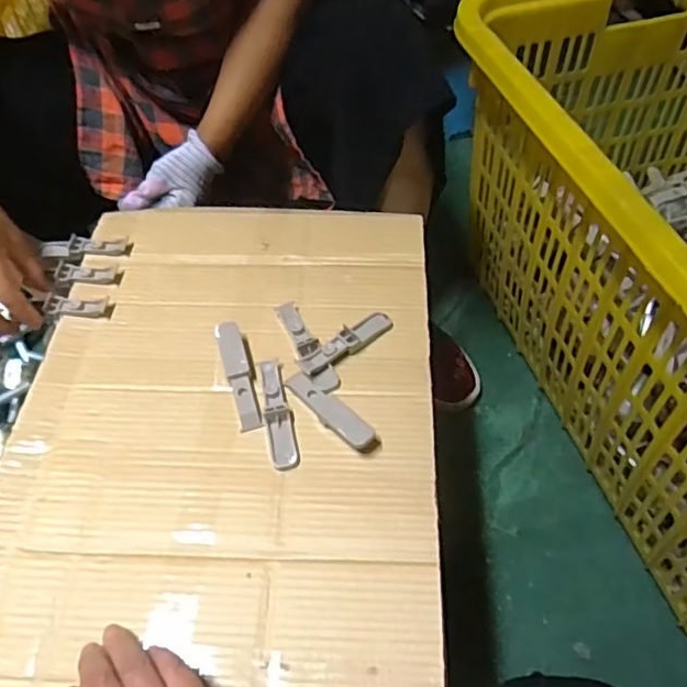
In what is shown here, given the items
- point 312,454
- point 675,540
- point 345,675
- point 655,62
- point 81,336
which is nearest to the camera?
point 345,675

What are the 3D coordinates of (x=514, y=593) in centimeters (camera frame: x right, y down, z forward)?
(19.6, 28.6, 70.9)

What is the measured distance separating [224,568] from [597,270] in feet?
1.47

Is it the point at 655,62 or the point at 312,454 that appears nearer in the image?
the point at 312,454

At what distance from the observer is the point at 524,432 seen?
84.1cm

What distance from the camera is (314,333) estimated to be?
0.56 meters

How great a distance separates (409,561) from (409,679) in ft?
0.24

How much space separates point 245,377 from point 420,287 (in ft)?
0.64

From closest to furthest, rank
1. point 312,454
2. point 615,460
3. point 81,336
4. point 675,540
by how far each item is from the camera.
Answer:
point 312,454
point 81,336
point 675,540
point 615,460

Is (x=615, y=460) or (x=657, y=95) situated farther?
(x=657, y=95)

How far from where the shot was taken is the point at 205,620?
1.391 feet

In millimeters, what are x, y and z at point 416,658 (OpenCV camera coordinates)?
(47, 206, 405)

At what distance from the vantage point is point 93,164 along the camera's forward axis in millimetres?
773

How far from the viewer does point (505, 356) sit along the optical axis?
92.4cm

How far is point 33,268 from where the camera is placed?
0.57 m

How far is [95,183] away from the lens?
2.571 feet

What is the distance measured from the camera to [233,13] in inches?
29.37

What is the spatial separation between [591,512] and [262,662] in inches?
20.02

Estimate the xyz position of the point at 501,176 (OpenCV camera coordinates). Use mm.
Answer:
(201, -212, 786)

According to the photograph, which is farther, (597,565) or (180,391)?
(597,565)

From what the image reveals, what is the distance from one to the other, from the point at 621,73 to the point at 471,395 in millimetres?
513

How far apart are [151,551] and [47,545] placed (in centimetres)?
7.7

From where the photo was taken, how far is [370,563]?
0.44 metres
